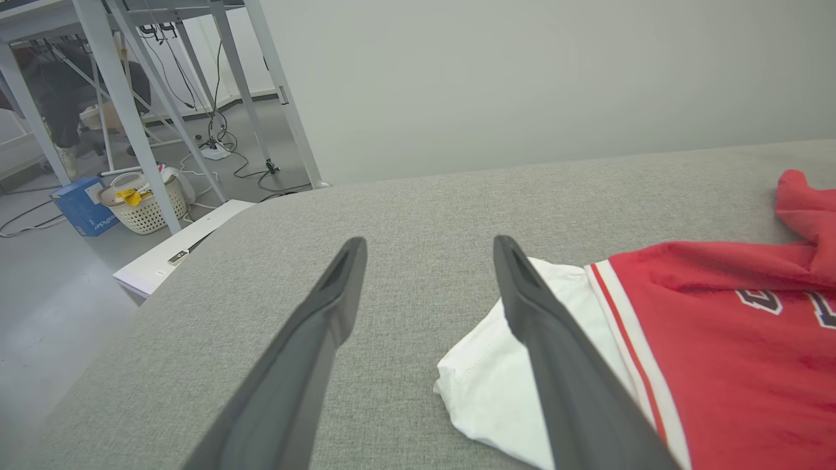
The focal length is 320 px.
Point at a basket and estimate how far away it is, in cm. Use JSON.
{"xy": [140, 217], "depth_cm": 101.4}
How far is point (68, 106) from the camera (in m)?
1.496
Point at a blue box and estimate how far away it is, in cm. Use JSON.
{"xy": [91, 217], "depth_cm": 109.0}
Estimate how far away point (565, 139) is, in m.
0.569
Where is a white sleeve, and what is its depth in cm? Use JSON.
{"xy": [486, 387], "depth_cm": 16.7}
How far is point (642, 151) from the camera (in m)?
0.561
